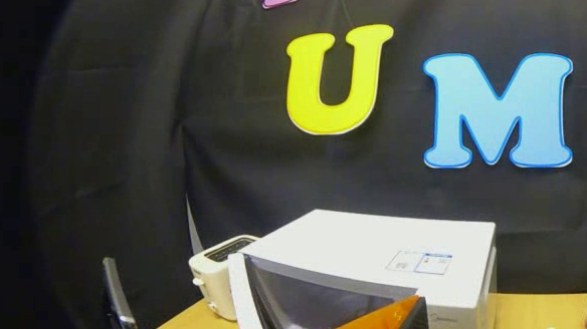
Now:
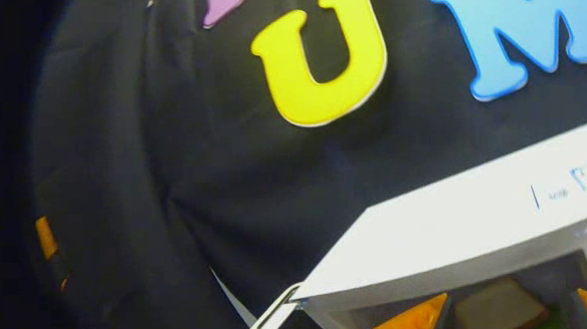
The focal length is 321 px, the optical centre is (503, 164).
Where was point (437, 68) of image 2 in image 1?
[409, 128]
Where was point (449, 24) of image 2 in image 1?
[430, 97]
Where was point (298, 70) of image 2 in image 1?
[311, 84]
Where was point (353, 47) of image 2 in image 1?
[354, 86]
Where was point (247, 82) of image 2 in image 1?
[275, 72]
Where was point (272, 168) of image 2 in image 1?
[265, 147]
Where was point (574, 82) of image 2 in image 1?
[507, 178]
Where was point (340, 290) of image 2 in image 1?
[272, 260]
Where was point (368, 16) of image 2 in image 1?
[374, 66]
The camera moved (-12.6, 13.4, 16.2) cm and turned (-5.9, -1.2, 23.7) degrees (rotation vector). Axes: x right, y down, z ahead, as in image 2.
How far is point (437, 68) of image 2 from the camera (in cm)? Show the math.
In image 1: (409, 128)
Lens distortion: too large to triangulate
Depth by eye ≈ 57.5 cm
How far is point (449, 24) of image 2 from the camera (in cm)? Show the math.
In image 1: (430, 97)
Lens distortion: too large to triangulate
Depth by eye ≈ 55.7 cm
